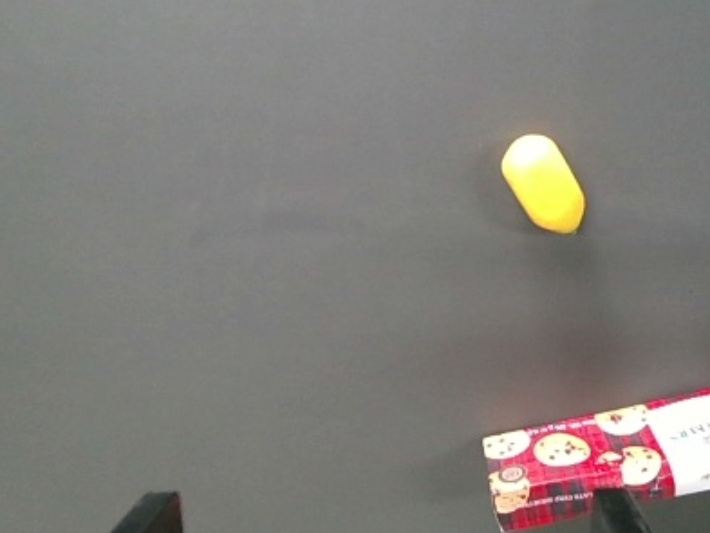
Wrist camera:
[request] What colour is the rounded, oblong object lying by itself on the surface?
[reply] Bright yellow
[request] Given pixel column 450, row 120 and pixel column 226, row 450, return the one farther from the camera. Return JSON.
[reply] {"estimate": "pixel column 226, row 450"}
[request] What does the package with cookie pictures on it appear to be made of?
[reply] It looks like it is made of thin printed cardboard.
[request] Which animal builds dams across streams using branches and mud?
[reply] The beaver
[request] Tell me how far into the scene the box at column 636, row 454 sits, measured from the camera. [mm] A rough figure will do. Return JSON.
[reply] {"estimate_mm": 555}
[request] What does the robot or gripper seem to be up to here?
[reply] It seems to be getting ready to pick up objects from a grey surface.
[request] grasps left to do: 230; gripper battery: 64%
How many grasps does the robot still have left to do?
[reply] There are 230 grasps left to do.
